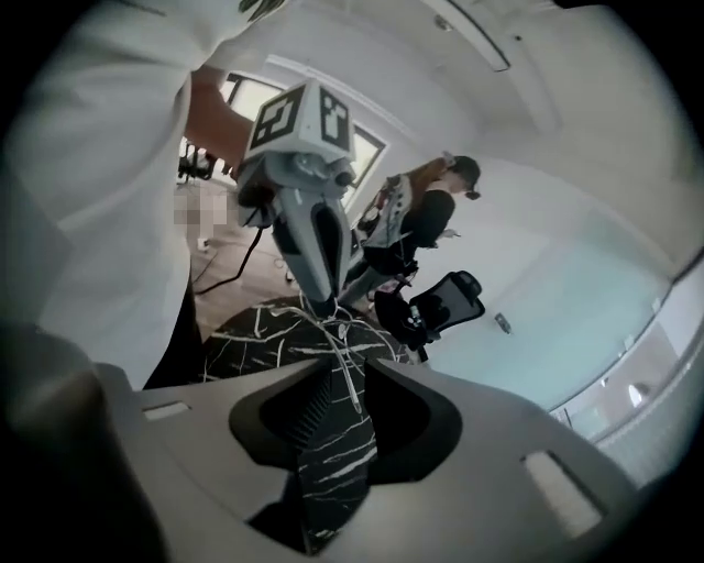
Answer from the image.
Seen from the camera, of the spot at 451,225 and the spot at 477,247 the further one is the spot at 451,225.
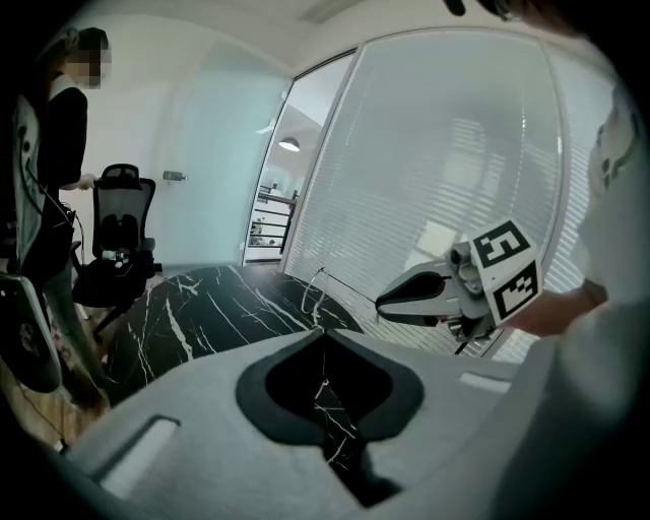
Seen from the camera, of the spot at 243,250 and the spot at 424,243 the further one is the spot at 243,250.
